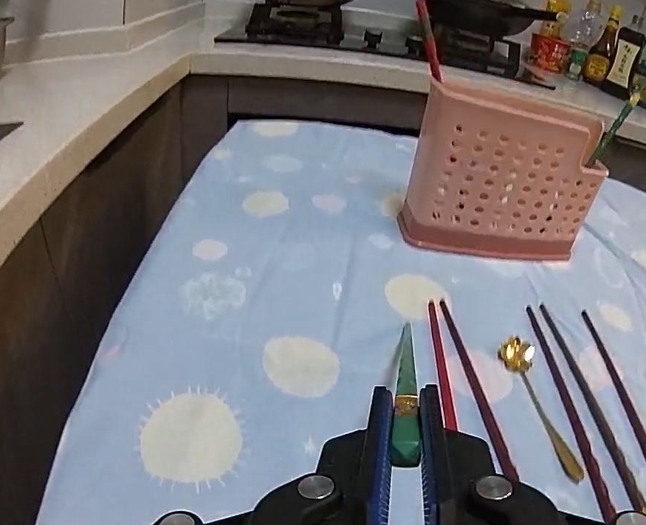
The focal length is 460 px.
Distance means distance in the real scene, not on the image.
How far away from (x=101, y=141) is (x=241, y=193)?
19.8 centimetres

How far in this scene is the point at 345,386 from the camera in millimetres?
277

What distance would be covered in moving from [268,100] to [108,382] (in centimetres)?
69.0

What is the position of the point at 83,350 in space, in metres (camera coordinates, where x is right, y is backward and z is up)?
(-0.303, -0.506, -0.103)

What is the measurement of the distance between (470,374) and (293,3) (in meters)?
0.951

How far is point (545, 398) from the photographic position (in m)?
0.277

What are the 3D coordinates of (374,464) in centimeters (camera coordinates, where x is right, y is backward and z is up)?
(0.9, -8.2, -3.9)

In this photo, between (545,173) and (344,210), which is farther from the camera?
(344,210)

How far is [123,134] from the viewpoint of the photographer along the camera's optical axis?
55.8 centimetres

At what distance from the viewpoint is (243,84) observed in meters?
0.813

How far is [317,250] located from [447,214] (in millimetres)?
119

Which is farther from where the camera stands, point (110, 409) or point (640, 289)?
point (640, 289)

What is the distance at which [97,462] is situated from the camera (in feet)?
0.707

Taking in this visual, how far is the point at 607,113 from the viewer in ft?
2.745

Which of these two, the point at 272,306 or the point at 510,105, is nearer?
the point at 272,306

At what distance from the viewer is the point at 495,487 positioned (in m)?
0.068

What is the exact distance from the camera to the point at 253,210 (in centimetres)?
43.2

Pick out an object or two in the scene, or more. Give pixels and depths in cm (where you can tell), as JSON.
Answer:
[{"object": "gold flower-headed spoon", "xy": [541, 407], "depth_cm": 27.0}, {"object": "pink holder", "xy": [500, 186], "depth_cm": 37.1}, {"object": "green chopstick", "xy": [406, 393]}, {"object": "desk", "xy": [272, 275], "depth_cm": 35.8}]
